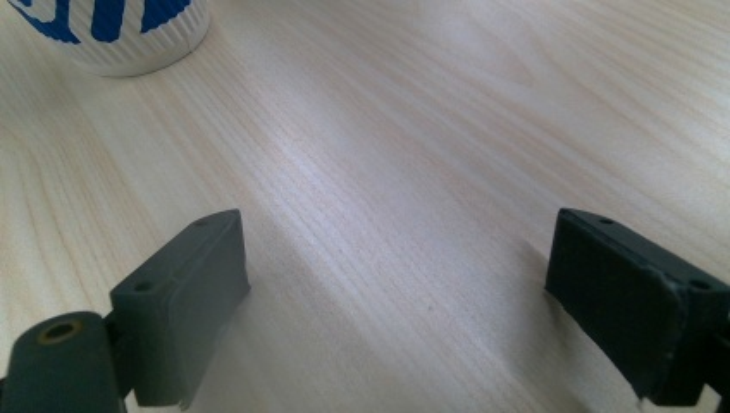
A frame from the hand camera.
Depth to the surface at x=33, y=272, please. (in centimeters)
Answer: 10.3 centimeters
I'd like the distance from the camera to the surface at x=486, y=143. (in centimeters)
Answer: 12.4 centimeters
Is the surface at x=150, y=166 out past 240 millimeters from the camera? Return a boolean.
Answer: False
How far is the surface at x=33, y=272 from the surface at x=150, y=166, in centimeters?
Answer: 4.3 centimeters
